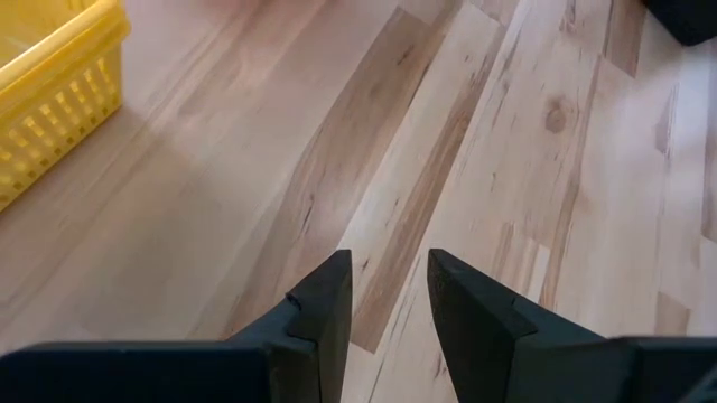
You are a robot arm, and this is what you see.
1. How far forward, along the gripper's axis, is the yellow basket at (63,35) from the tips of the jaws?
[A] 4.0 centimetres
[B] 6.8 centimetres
[A]
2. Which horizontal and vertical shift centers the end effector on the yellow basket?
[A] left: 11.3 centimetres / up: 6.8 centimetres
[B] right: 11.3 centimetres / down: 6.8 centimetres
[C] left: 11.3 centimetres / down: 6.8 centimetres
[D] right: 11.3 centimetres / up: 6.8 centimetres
[A]
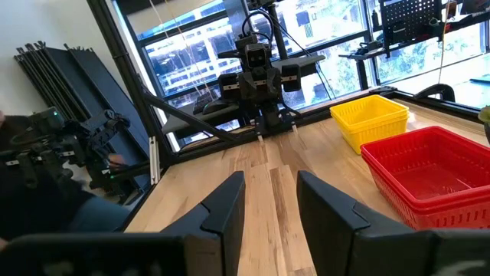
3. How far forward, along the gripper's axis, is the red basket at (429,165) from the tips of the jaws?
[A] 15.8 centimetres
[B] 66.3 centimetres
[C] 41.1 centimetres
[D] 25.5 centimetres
[D]
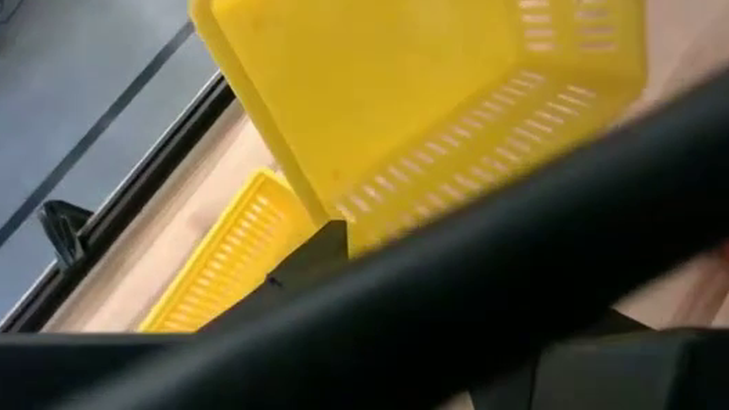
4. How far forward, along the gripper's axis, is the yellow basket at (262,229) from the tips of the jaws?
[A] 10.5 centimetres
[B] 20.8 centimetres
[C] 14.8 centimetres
[B]
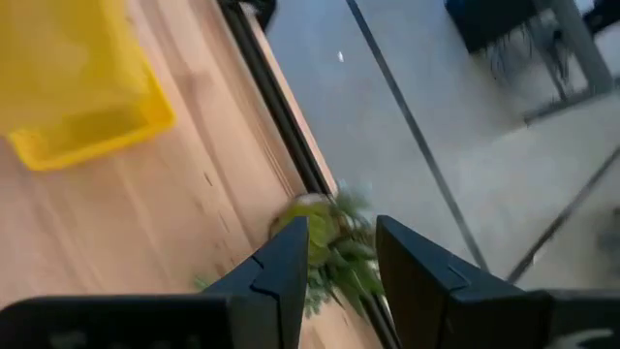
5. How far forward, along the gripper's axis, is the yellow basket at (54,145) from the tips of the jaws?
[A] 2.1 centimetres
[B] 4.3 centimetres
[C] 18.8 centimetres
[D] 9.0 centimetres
[C]
